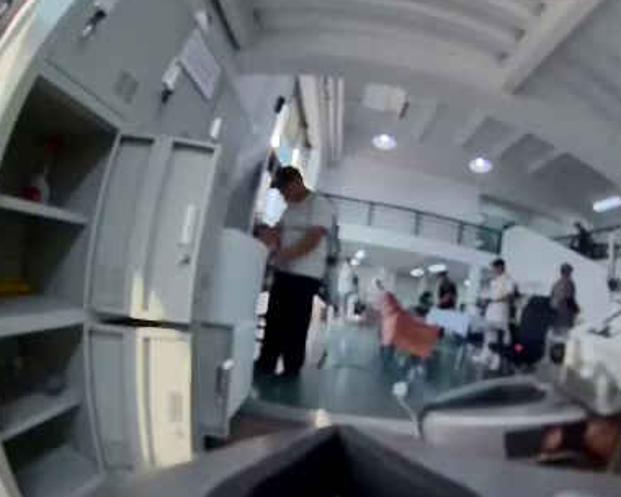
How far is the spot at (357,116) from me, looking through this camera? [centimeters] 525.5
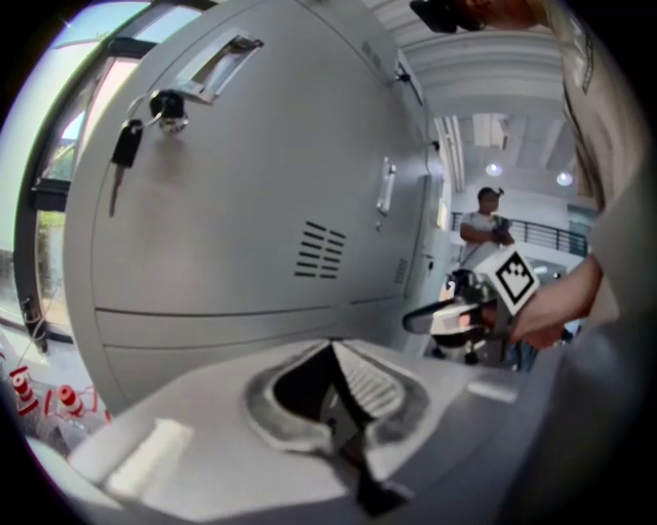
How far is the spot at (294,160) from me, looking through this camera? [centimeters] 13.3
